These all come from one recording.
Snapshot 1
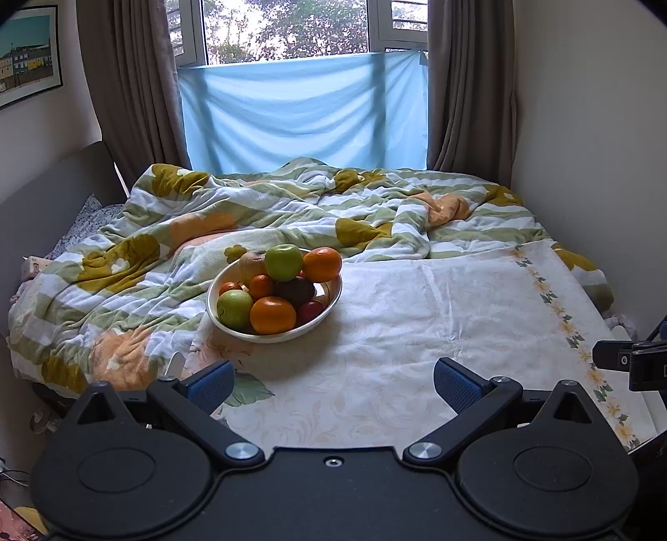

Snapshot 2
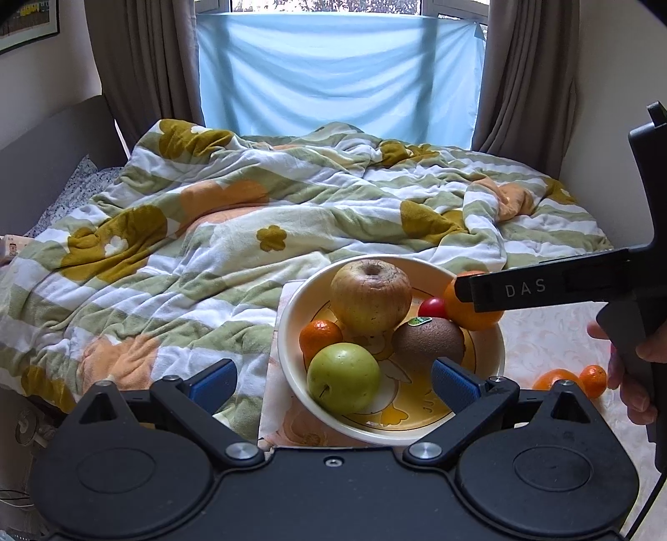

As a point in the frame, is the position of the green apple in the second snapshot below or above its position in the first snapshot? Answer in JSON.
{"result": "below"}
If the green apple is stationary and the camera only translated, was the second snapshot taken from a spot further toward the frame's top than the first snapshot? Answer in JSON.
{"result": "yes"}
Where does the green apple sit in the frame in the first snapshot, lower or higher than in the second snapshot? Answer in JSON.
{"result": "higher"}
